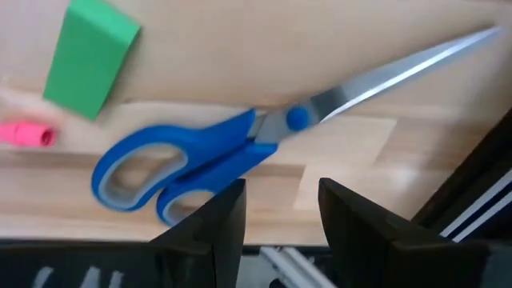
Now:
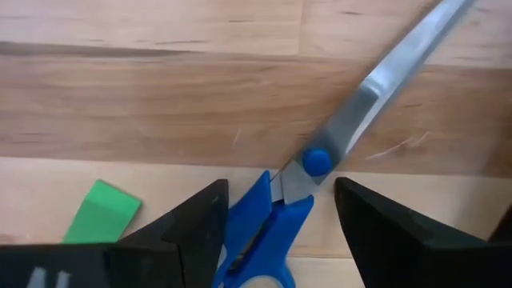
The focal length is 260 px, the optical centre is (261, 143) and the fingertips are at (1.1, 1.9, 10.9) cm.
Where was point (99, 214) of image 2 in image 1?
[91, 37]
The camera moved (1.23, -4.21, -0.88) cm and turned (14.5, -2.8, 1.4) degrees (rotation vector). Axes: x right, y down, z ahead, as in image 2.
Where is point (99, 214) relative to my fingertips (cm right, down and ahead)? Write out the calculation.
Match in image 1: (91, 37)
Lens distortion: small
Without the rotation = (91, 37) rotated by (-14.5, 2.8, -1.4) degrees = (117, 113)
Disparity in y = 113 - 214 = -101 px
Pixels from centre = 113 - 143 = -30 px
Depth = (focal length · move down - pixels from centre · move ahead) / disparity = (260 · (-4.21) - (-30) · (-0.88)) / (-101) = (-1094.6 - 26.4) / (-101) = -1121 / (-101) = 11.1 cm
Right of the camera = (x - centre x) · depth / focal length = (99 - 261) · 11.1 / 260 = -6.9 cm
Down from the camera = (y - centre y) · depth / focal length = (214 - 143) · 11.1 / 260 = 3.0 cm
From the fingertips = (right, down, depth) - fingertips = (-6.9, 3.0, 11.1) - (1.1, 1.9, 10.9) = (-8.0, 1.1, 0.2) cm
Between the fingers? no
